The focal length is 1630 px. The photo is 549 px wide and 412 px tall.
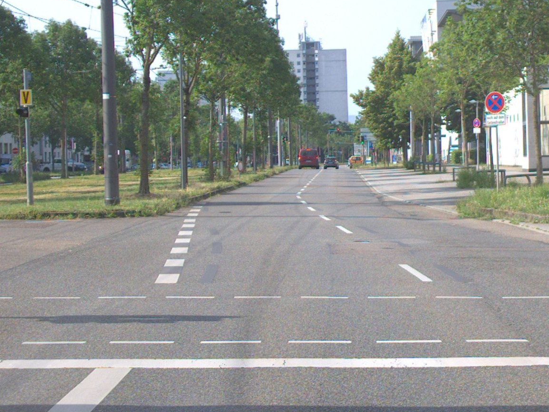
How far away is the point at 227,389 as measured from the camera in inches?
422

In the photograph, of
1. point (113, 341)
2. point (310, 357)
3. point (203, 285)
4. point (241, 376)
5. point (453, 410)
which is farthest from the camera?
point (203, 285)

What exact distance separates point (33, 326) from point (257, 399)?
484 centimetres

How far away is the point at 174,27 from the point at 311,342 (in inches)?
1438

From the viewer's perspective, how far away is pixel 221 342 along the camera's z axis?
13258 mm

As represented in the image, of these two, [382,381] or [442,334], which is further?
[442,334]

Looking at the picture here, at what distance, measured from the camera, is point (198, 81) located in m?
61.8

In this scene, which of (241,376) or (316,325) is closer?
(241,376)

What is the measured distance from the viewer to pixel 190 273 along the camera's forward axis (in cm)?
2075

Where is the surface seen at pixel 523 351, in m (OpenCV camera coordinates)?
(1.91, 1.11, 12.45)

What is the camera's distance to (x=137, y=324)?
14.6 m

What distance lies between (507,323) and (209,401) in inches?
201

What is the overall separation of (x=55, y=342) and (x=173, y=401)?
3.38 m

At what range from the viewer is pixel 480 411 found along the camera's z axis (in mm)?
9706

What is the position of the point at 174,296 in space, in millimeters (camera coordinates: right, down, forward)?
(-1078, 969, 17608)

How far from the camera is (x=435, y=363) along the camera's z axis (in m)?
11.9

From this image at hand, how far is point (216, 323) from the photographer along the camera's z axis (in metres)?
14.7

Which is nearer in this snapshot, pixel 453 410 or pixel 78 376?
pixel 453 410

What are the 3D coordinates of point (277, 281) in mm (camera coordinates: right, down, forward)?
(32, 901, 19717)

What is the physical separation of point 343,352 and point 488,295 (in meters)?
5.46

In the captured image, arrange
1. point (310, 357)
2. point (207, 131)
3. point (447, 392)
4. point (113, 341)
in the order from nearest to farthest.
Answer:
point (447, 392), point (310, 357), point (113, 341), point (207, 131)

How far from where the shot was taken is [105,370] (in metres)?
11.6

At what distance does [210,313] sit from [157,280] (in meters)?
4.44
